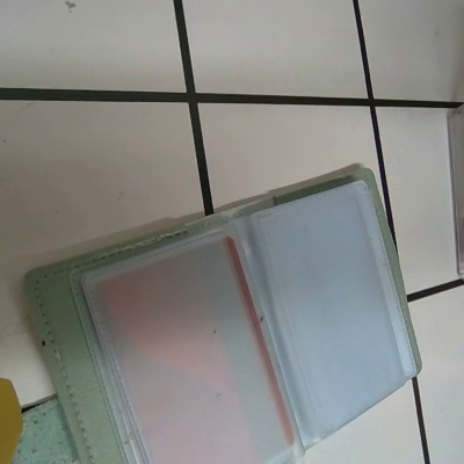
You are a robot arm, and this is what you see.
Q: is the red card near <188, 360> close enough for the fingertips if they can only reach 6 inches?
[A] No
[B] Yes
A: B
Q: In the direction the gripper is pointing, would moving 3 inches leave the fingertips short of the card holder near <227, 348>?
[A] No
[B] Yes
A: A
